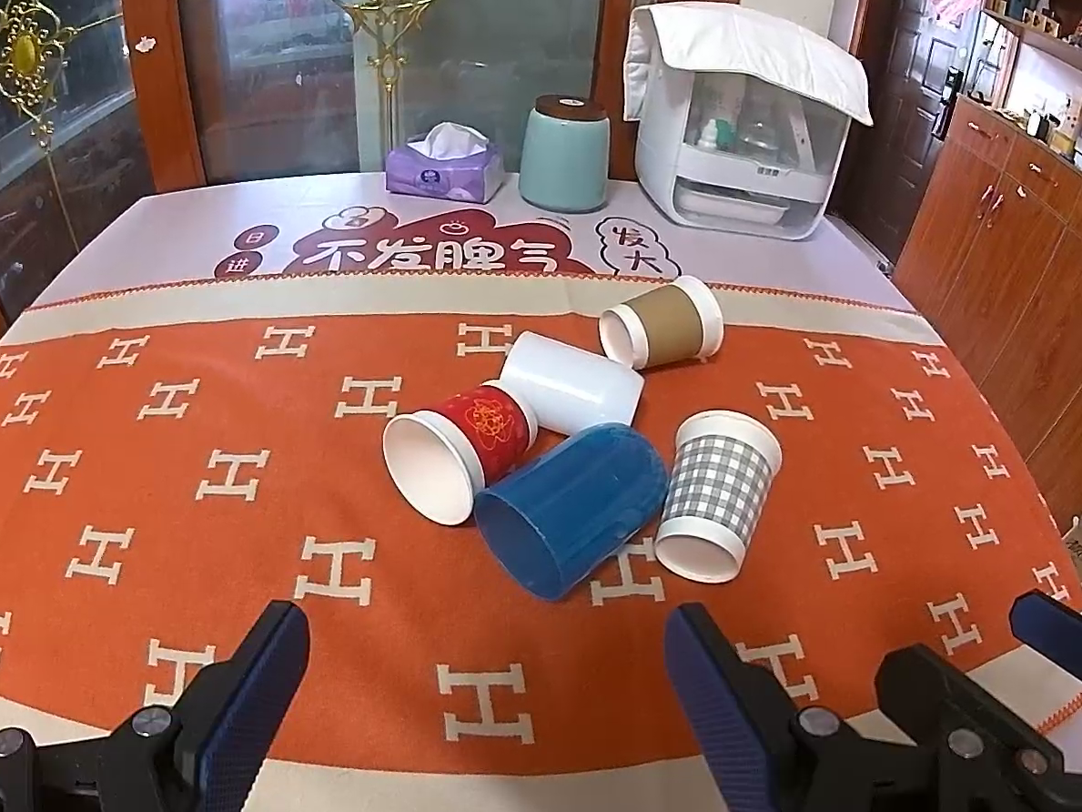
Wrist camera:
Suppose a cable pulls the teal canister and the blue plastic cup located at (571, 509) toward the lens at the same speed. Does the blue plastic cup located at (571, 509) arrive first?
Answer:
Yes.
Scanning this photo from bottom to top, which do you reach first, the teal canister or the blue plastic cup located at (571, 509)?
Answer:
The blue plastic cup.
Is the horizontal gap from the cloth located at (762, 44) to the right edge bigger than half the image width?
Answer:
No.
